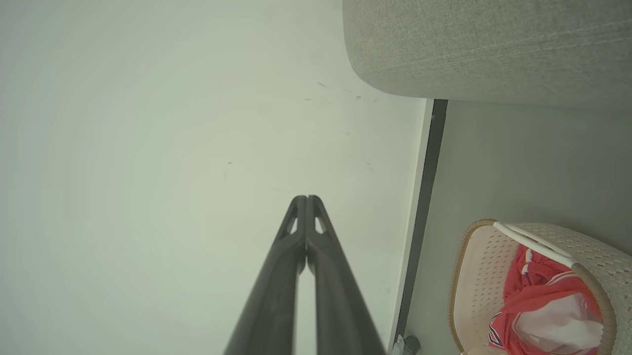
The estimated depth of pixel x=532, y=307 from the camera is 35.8 cm.
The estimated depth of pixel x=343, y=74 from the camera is 63.8 cm.
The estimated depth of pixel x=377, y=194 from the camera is 80.1 cm.
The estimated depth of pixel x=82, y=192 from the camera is 61.7 cm.
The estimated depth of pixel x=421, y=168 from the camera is 78.6 cm.
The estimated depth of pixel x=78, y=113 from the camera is 55.7 cm.
